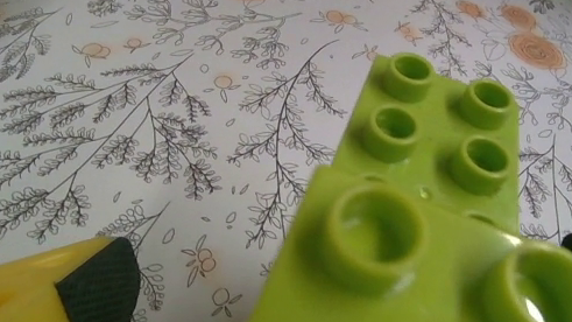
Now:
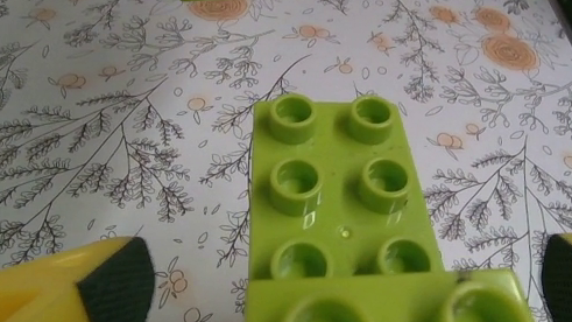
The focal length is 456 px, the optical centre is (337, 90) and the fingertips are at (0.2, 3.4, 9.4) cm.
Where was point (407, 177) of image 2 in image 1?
[506, 162]
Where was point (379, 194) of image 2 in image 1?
[473, 169]
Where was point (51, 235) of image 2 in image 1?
[76, 205]
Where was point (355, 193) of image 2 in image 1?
[445, 168]
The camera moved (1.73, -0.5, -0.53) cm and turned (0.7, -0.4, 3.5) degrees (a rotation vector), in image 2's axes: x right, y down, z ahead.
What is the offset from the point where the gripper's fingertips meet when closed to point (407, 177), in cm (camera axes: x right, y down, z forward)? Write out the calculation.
In image 1: (506, 162)
Lens distortion: small
Without the rotation = (506, 162) rotated by (-0.7, 0.4, -3.5) degrees = (514, 157)
Shift in x = 514 - 407 = 107 px
Pixels from centre = 514 - 337 = 177 px
Depth = (focal length * move right - pixels from centre * move ahead) / shift = (456 * 1.73 - 177 * (-0.53)) / 107 = (788.88 - (-93.81)) / 107 = 882.69 / 107 = 8.2 cm
Right of the camera = (x - centre x) * depth / focal length = (407 - 337) * 8.2 / 456 = 1.3 cm
Down from the camera = (y - centre y) * depth / focal length = (177 - 90) * 8.2 / 456 = 1.6 cm
Offset = (right, down, depth) - fingertips = (1.3, 1.6, 8.2) - (0.2, 3.4, 9.4) = (1.1, -1.8, -1.2) cm
Between the fingers? no
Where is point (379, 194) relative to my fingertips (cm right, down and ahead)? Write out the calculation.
In image 1: (473, 169)
Lens distortion: small
Without the rotation = (473, 169) rotated by (-0.7, 0.4, -3.5) degrees = (482, 166)
Shift in x = 482 - 379 = 103 px
Pixels from centre = 482 - 337 = 145 px
Depth = (focal length * move right - pixels from centre * move ahead) / shift = (456 * 1.73 - 145 * (-0.53)) / 103 = (788.88 - (-76.85)) / 103 = 865.73 / 103 = 8.4 cm
Right of the camera = (x - centre x) * depth / focal length = (379 - 337) * 8.4 / 456 = 0.8 cm
Down from the camera = (y - centre y) * depth / focal length = (194 - 90) * 8.4 / 456 = 1.9 cm
Offset = (right, down, depth) - fingertips = (0.8, 1.9, 8.4) - (0.2, 3.4, 9.4) = (0.6, -1.5, -1.0) cm
Between the fingers? maybe
